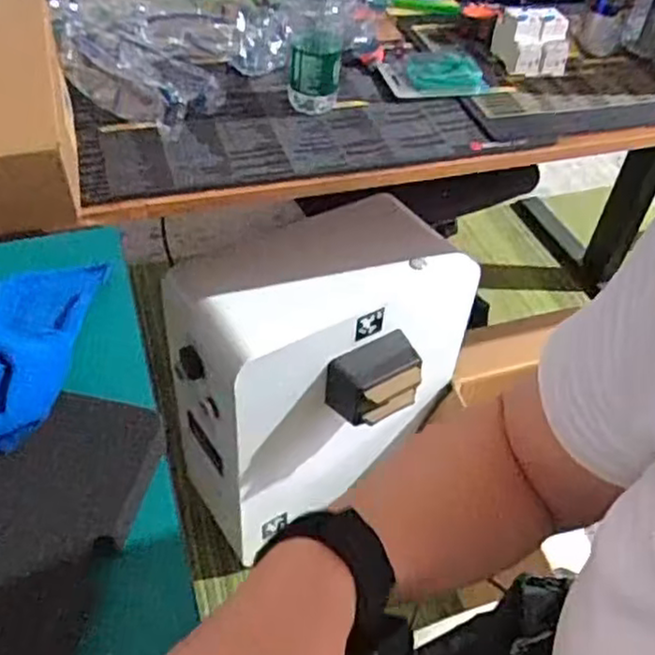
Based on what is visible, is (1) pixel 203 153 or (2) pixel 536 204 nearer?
(1) pixel 203 153

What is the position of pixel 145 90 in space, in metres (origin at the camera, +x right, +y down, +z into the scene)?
(-0.210, -0.274, 0.809)

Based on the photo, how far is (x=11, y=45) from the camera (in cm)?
84.3

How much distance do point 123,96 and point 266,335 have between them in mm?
345

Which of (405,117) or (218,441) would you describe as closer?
(405,117)

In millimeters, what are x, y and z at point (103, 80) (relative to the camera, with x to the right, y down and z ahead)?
(-261, -289, 819)

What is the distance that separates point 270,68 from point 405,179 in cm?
24.1

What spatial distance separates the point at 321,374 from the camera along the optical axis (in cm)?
93.0

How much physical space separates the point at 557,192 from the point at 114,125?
1.411 meters

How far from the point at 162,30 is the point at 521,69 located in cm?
47.3

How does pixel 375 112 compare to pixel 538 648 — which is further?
pixel 375 112

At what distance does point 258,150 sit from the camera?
797 mm

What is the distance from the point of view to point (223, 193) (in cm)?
75.3

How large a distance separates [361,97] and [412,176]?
0.141 metres

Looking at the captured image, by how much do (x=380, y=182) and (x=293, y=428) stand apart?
0.367 meters

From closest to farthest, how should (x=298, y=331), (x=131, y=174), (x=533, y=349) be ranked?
(x=131, y=174) → (x=298, y=331) → (x=533, y=349)

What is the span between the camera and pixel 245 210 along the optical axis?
0.795 m

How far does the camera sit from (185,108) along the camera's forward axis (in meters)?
0.814

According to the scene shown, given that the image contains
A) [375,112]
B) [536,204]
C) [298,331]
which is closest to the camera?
[375,112]

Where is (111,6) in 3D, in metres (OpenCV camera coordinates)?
(-0.268, -0.400, 0.872)

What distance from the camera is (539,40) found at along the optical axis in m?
0.927

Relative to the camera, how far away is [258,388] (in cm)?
88.7

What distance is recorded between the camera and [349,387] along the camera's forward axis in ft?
3.046
